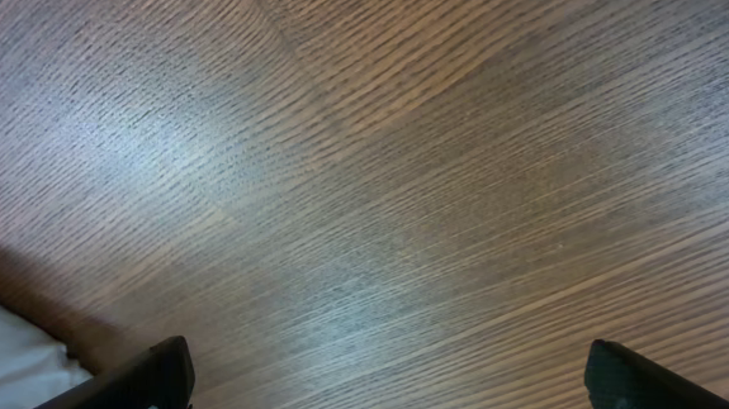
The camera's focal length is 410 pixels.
(1) pointing at the white garment at (x=37, y=372): required horizontal and vertical move
In cm, please. Format: JSON Use signs: + is left and down.
Solution: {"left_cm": 21.5, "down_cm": 11.9}
(2) How far in the gripper's pointing direction does the white garment at (x=37, y=372) lie beyond the fingertips in cm? Format: JSON
Solution: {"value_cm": 10.6}
